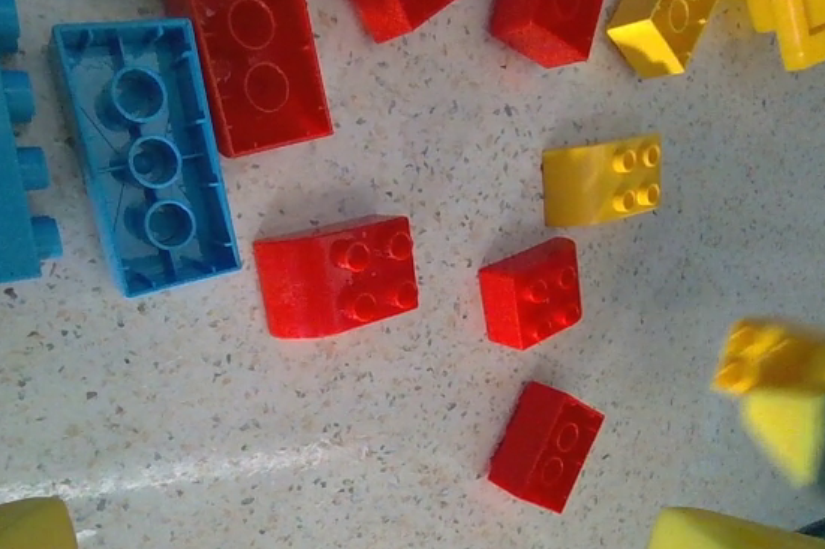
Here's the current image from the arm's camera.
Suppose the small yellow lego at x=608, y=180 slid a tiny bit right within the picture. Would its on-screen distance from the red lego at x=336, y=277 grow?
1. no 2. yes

2.

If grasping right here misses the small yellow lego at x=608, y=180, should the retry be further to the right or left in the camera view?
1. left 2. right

2.

